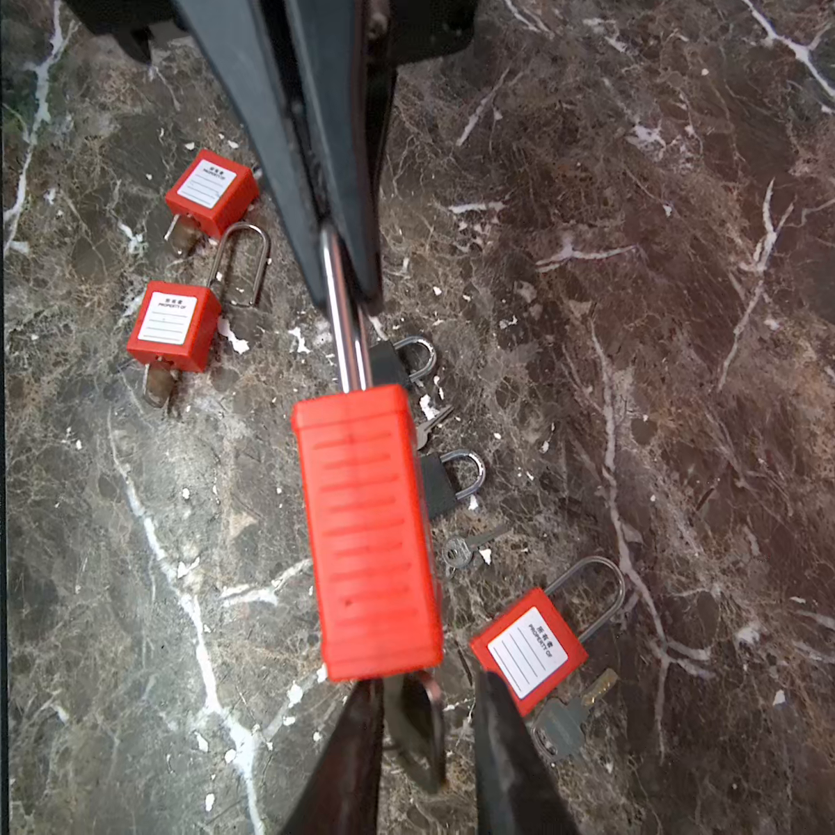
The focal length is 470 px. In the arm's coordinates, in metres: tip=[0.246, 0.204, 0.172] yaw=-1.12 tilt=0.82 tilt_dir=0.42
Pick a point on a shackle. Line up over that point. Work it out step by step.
Shackle: pixel (348, 339)
Going straight down, the gripper lands at: (419, 699)
Offset right in the image ≈ -0.015 m
Offset up in the image ≈ 0.063 m
Image right, in the arm's axes = (cos(yaw), sin(yaw)) = (cos(-1.12), sin(-1.12)) = (0.436, -0.900)
Image up, in the arm's axes = (-sin(yaw), cos(yaw)) = (0.900, 0.436)
Move = offset right * image right + offset up * image up = -0.015 * (0.436, -0.900) + 0.063 * (0.900, 0.436) = (0.050, 0.041) m
Target = tip + move = (0.246, 0.204) + (0.050, 0.041) = (0.296, 0.245) m
Length of the move = sqrt(0.050^2 + 0.041^2) = 0.065 m
Already lined up (within 0.02 m)? 0.065 >= 0.02, so no
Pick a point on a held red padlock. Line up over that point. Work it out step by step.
Held red padlock: pixel (369, 534)
Going straight down, the gripper lands at: (419, 699)
Offset right in the image ≈ -0.009 m
Offset up in the image ≈ 0.028 m
Image right, in the arm's axes = (cos(yaw), sin(yaw)) = (cos(-1.12), sin(-1.12)) = (0.436, -0.900)
Image up, in the arm's axes = (-sin(yaw), cos(yaw)) = (0.900, 0.436)
Move = offset right * image right + offset up * image up = -0.009 * (0.436, -0.900) + 0.028 * (0.900, 0.436) = (0.021, 0.020) m
Target = tip + move = (0.246, 0.204) + (0.021, 0.020) = (0.267, 0.224) m
Length of the move = sqrt(0.021^2 + 0.020^2) = 0.029 m
Already lined up (within 0.02 m)? 0.029 >= 0.02, so no
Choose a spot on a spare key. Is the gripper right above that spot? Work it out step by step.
Spare key: pixel (459, 554)
Going straight down, the gripper lands at: (419, 699)
Offset right in the image ≈ 0.029 m
Offset up in the image ≈ 0.044 m
Image right, in the arm's axes = (cos(yaw), sin(yaw)) = (cos(-1.12), sin(-1.12)) = (0.436, -0.900)
Image up, in the arm's axes = (-sin(yaw), cos(yaw)) = (0.900, 0.436)
Move = offset right * image right + offset up * image up = 0.029 * (0.436, -0.900) + 0.044 * (0.900, 0.436) = (0.052, -0.007) m
Target = tip + move = (0.246, 0.204) + (0.052, -0.007) = (0.298, 0.197) m
Length of the move = sqrt(0.052^2 + (-0.007)^2) = 0.052 m
Lined up (within 0.02 m)? 0.052 >= 0.02, so no
